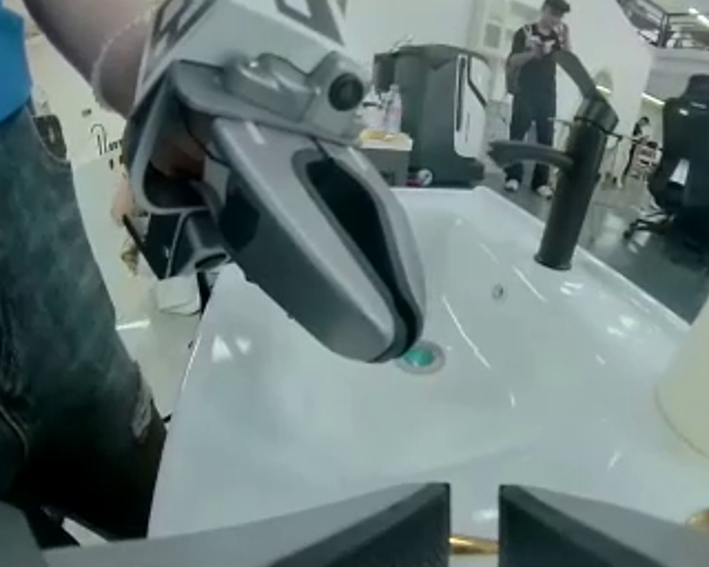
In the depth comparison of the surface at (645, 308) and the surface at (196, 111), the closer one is the surface at (196, 111).
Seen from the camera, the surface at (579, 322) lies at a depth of 24.4 cm.
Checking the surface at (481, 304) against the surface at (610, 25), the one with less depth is the surface at (481, 304).
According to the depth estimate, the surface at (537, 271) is 32.1 cm from the camera.
